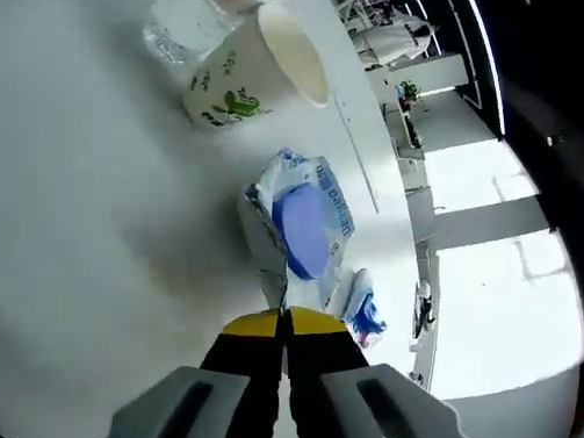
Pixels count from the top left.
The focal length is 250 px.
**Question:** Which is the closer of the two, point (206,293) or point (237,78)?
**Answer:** point (237,78)

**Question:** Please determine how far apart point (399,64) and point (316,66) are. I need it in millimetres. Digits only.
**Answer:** 5985

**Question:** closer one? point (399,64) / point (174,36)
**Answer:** point (174,36)

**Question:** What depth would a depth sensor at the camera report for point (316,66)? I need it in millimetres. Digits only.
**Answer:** 142

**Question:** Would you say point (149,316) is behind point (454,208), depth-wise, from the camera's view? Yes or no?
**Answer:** No

